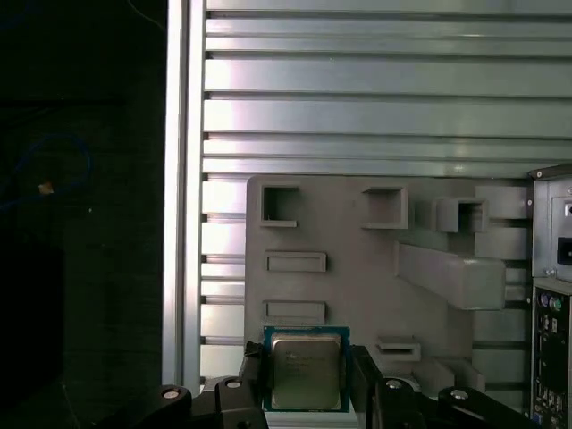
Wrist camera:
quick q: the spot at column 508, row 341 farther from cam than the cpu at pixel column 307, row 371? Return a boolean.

True

